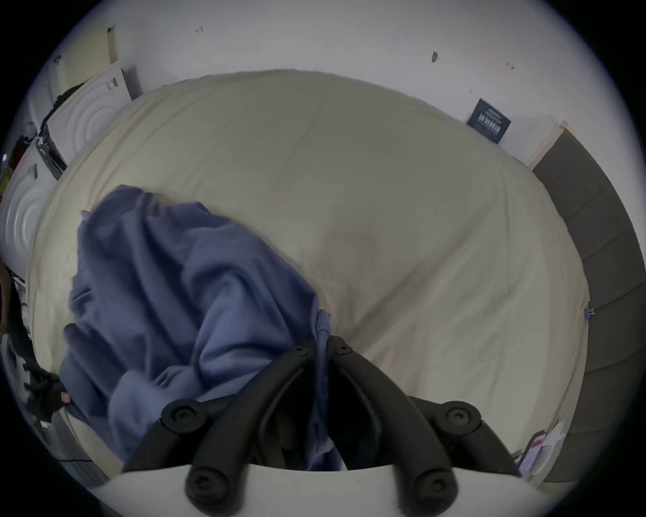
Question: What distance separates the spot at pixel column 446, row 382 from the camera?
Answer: That's 120 millimetres.

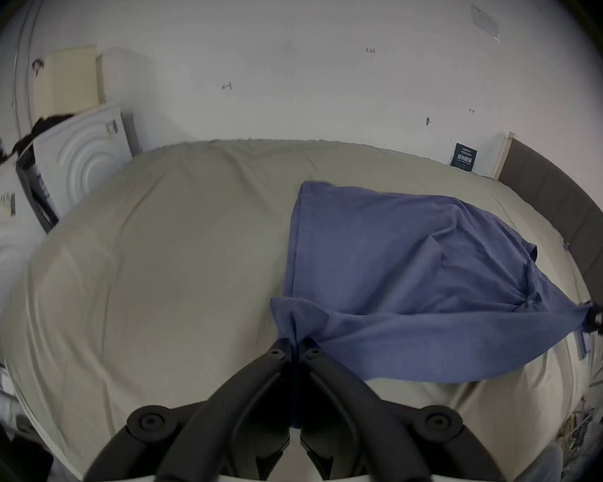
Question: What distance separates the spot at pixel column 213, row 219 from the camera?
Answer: That's 331 millimetres.

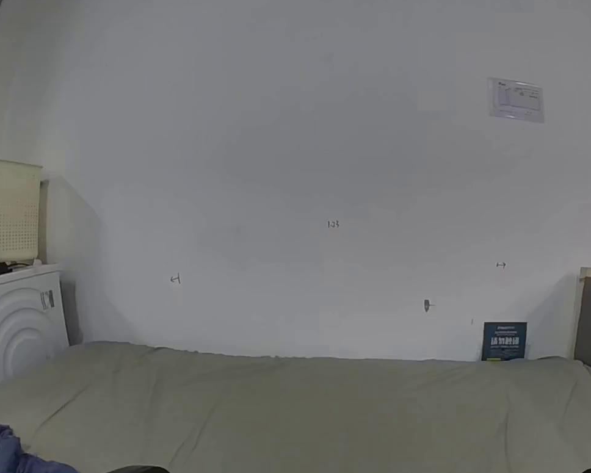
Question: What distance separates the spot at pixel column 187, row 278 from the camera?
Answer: That's 1357 millimetres.

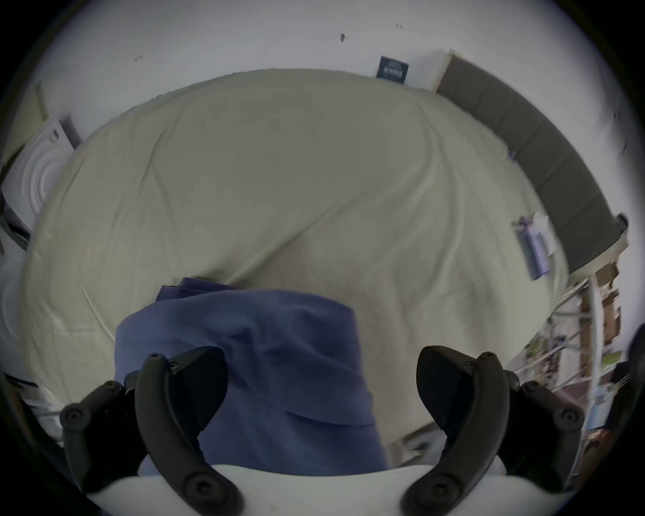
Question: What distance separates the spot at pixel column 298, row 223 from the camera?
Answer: That's 207 millimetres.

